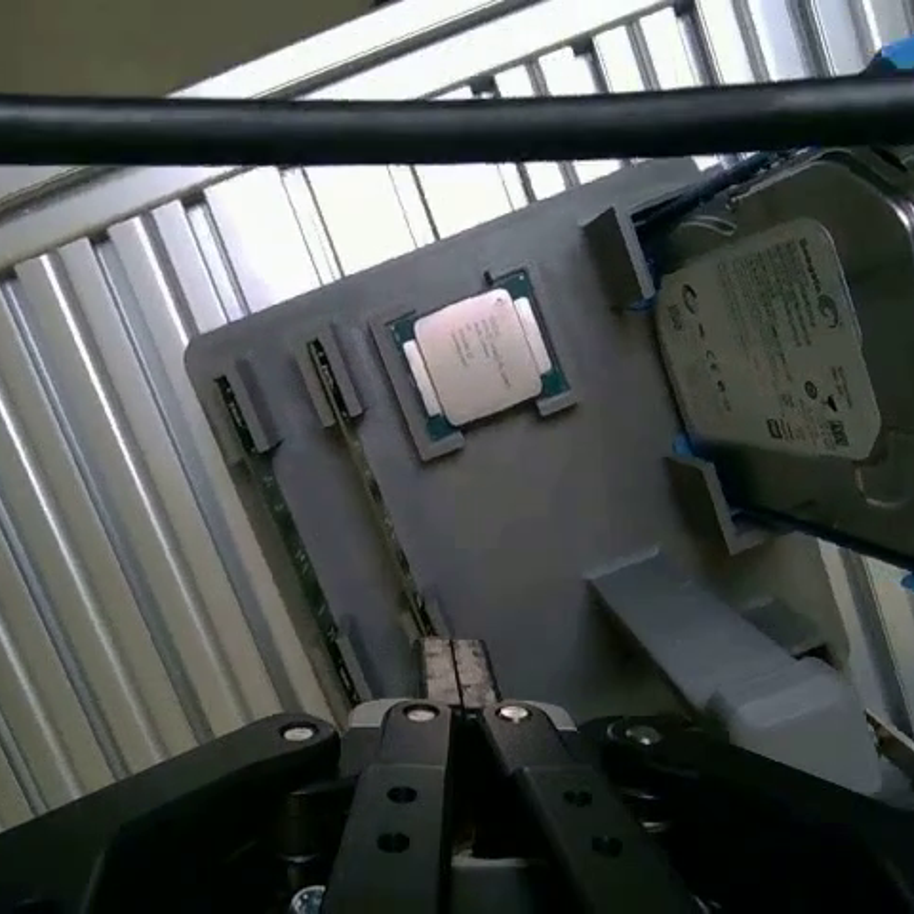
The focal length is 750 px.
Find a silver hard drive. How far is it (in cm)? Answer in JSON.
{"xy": [823, 364], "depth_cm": 18.3}
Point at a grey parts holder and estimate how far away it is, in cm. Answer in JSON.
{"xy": [547, 516], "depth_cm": 29.5}
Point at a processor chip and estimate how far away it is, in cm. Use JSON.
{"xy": [475, 360], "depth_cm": 27.4}
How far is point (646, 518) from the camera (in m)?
0.295
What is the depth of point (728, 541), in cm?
25.8
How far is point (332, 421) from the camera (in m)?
0.268
